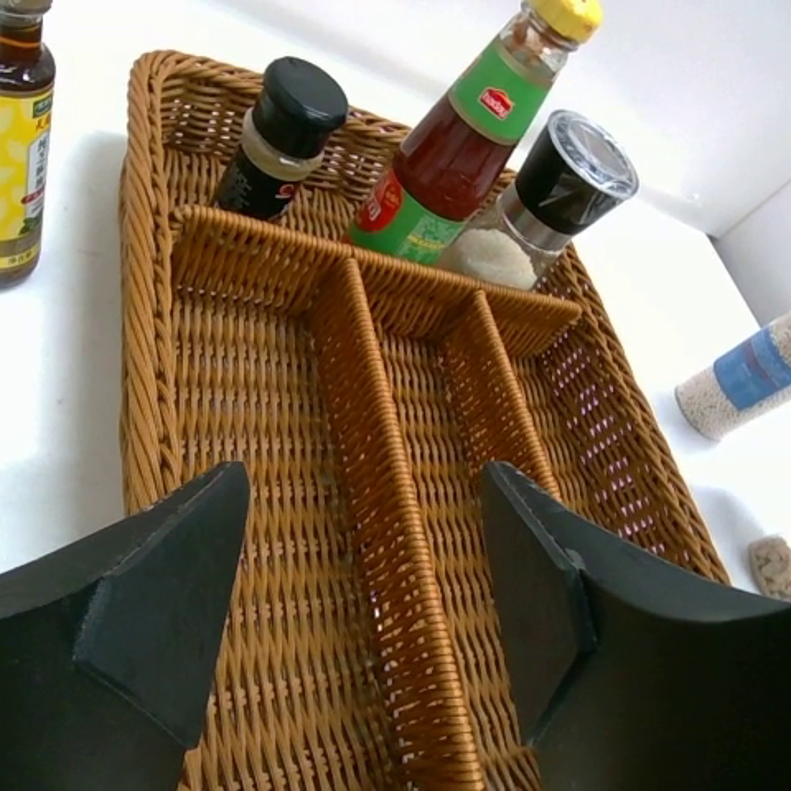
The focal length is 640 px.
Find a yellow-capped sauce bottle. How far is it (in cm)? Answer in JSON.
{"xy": [468, 139], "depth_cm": 29.9}
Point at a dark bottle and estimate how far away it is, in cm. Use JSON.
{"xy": [276, 147], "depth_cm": 29.4}
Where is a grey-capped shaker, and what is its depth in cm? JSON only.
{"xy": [542, 205], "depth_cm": 35.0}
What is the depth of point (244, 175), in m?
0.310
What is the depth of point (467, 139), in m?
0.299
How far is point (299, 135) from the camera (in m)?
0.288
